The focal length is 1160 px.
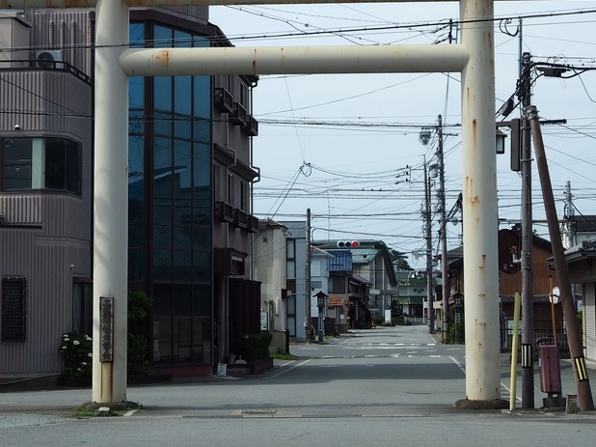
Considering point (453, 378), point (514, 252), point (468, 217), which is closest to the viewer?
point (468, 217)

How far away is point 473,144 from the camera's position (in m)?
20.6

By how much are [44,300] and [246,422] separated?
41.0 ft

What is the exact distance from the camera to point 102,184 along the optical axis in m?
20.7

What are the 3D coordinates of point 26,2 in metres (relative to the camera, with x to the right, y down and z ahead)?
(-4.93, -4.00, 20.75)

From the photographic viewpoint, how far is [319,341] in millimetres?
76219

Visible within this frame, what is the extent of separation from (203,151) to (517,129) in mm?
14670

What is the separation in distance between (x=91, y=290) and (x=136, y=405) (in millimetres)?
11606

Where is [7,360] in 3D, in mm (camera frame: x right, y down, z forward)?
(-7130, 3349, 28519)

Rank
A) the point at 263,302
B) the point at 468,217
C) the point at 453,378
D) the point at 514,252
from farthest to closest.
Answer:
the point at 263,302 > the point at 514,252 > the point at 453,378 > the point at 468,217

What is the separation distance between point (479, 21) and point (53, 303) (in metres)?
14.4

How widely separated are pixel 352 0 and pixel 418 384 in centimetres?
1291

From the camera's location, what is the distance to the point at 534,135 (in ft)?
72.6

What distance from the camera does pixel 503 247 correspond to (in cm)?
5717

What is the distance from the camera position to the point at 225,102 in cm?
3818

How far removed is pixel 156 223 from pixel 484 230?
612 inches

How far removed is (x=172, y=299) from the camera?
113ft

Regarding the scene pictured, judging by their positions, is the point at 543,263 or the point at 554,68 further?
the point at 543,263

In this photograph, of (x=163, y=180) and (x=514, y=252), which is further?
(x=514, y=252)

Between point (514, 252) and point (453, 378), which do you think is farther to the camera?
point (514, 252)

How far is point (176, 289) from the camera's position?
3468cm

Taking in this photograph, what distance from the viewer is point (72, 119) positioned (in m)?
30.8

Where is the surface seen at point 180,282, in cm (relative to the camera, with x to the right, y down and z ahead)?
(-352, 176, 3482)
